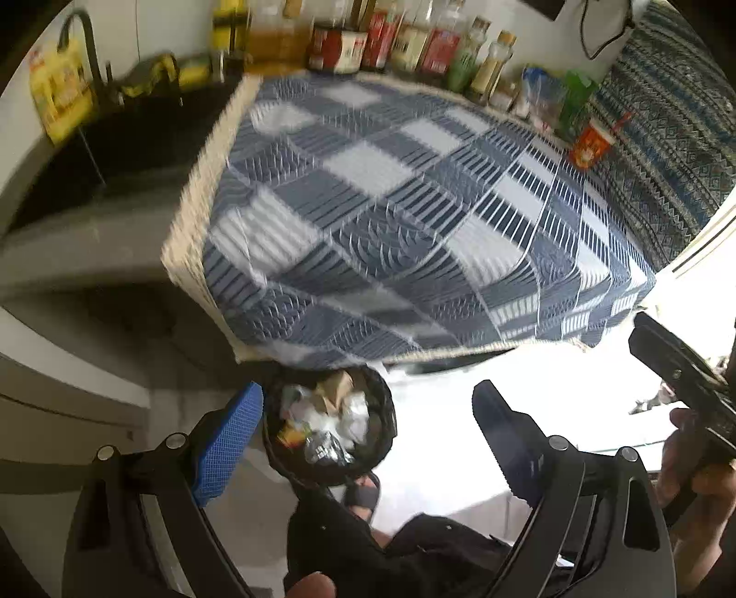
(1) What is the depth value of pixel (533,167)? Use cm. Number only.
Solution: 39.7
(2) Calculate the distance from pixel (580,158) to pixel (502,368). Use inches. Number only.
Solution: 37.7
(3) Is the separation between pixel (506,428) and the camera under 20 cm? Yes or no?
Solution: Yes.
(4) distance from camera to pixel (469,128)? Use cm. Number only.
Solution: 39.7
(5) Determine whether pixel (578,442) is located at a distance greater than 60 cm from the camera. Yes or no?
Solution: Yes.
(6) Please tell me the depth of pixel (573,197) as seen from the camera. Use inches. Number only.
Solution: 15.7
